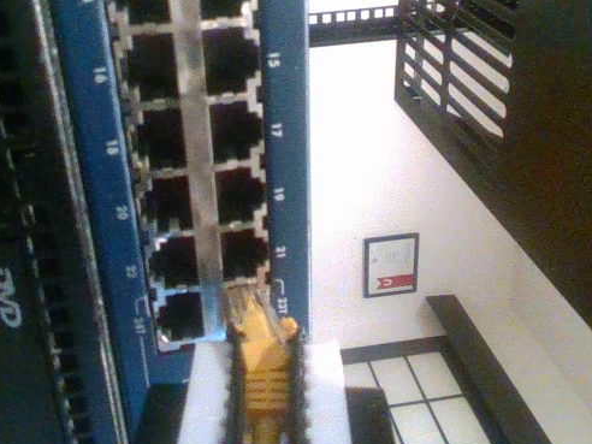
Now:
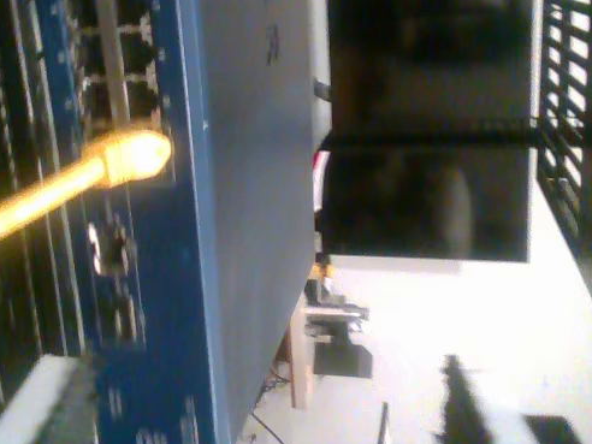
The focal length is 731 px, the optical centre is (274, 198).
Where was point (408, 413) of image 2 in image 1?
hidden
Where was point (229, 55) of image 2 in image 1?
hidden
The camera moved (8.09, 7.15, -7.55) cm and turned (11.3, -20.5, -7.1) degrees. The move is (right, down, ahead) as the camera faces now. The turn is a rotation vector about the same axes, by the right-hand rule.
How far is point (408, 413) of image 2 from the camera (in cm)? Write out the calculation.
Match in image 1: hidden, so can't triangulate
Depth ≈ 202.5 cm
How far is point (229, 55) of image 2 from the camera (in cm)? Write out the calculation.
Match in image 1: hidden, so can't triangulate
Depth ≈ 24.8 cm
